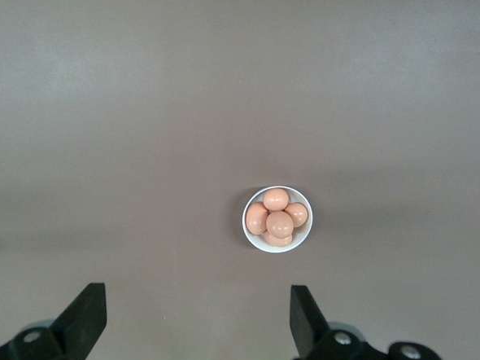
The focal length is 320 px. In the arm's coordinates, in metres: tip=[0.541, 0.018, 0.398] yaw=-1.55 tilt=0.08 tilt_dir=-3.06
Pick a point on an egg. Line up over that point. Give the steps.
Egg: at (256, 216)
Going straight down, the gripper lands at: (211, 167)
Error right in the image ≈ 0.073 m
Error up in the image ≈ -0.077 m
Image right, in the arm's axes = (cos(yaw), sin(yaw)) = (cos(-1.55), sin(-1.55)) = (0.021, -1.000)
Image up, in the arm's axes = (-sin(yaw), cos(yaw)) = (1.000, 0.021)
Move = error right × image right + error up × image up = 0.073 × (0.021, -1.000) + (-0.077) × (1.000, 0.021) = (-0.075, -0.075) m
Target = tip + move = (0.541, 0.018) + (-0.075, -0.075) = (0.466, -0.057) m
Distance to move = √((-0.075)² + (-0.075)²) = 0.106 m
Lined up already (within 0.02 m)? 0.106 ≥ 0.02, so no
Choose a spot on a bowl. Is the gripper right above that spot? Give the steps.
Bowl: at (299, 233)
Going straight down, the gripper lands at: (211, 167)
Error right in the image ≈ 0.149 m
Error up in the image ≈ -0.111 m
Image right, in the arm's axes = (cos(yaw), sin(yaw)) = (cos(-1.55), sin(-1.55)) = (0.021, -1.000)
Image up, in the arm's axes = (-sin(yaw), cos(yaw)) = (1.000, 0.021)
Move = error right × image right + error up × image up = 0.149 × (0.021, -1.000) + (-0.111) × (1.000, 0.021) = (-0.108, -0.151) m
Target = tip + move = (0.541, 0.018) + (-0.108, -0.151) = (0.433, -0.133) m
Distance to move = √((-0.108)² + (-0.151)²) = 0.186 m
Lined up (within 0.02 m)? 0.186 ≥ 0.02, so no
